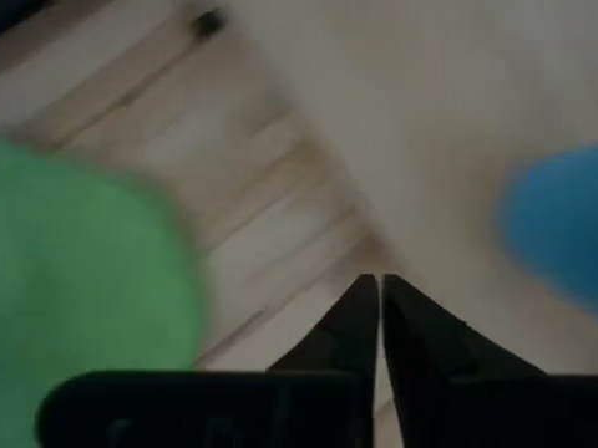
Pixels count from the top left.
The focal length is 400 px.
6 cm forward along the gripper axis — would that still leave it short of the green cloth @ (75, 290)?
Yep
Which way, and how far, should the hand shift sideways to be centered on the green cloth @ (75, 290), in cm? Tell me briefly.
It comes to 19.3 cm left.
